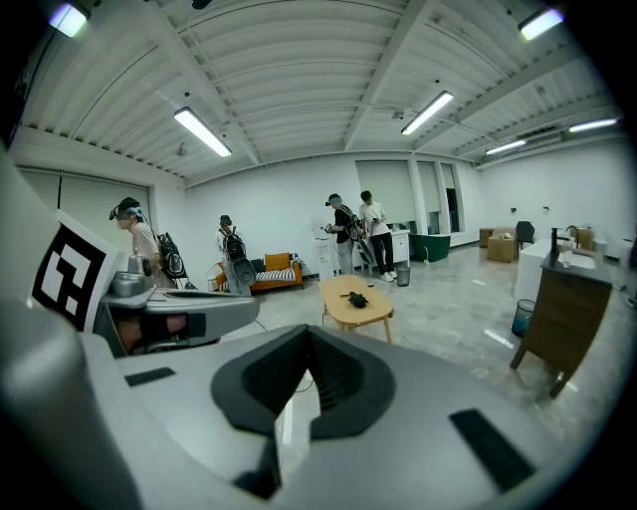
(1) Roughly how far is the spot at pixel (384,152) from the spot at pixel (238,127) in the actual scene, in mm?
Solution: roughly 3252 mm
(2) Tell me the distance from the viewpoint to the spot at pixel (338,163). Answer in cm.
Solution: The spot at pixel (338,163) sits about 303.3 cm away.
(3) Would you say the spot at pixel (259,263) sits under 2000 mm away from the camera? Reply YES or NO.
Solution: NO
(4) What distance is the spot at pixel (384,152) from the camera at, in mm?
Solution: Its depth is about 3043 mm.
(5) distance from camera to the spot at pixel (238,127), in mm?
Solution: Its depth is about 1717 mm.
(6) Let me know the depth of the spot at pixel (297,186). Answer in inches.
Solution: Depth: 120.4 in.
